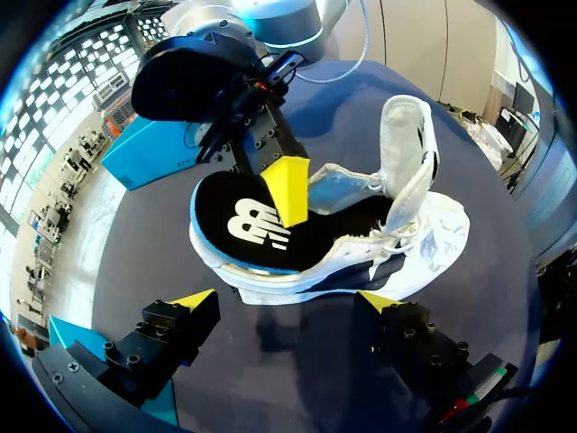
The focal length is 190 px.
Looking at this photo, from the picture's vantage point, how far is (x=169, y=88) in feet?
0.285

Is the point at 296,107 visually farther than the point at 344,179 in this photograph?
Yes

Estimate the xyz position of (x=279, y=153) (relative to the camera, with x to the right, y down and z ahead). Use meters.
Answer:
(-0.004, -0.037, 0.101)

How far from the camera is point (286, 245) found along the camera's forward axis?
123 millimetres

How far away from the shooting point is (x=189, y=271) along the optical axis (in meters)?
0.245

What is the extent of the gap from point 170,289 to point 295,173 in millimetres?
258

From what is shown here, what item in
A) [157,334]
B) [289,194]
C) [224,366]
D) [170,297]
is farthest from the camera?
[170,297]

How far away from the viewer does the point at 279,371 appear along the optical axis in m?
0.160

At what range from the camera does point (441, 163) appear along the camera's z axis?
247mm

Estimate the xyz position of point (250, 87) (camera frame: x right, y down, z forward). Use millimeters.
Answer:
(-24, -88, 103)

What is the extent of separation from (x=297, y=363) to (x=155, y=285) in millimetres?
246

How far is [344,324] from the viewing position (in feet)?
0.574

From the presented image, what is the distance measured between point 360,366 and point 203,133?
0.267 m

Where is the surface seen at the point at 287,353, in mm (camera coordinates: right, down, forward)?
(0, 143, 170)

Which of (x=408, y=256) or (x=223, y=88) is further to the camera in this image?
(x=408, y=256)

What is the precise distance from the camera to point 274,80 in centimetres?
10.7

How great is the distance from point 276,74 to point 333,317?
8.90 inches

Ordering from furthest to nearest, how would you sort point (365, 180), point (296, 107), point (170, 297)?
point (296, 107) > point (170, 297) > point (365, 180)

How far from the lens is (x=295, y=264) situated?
121 mm

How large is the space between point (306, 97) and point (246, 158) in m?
0.428

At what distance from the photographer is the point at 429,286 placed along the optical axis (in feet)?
0.550

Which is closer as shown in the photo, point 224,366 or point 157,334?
point 157,334

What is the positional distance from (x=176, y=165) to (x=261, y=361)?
1.346ft
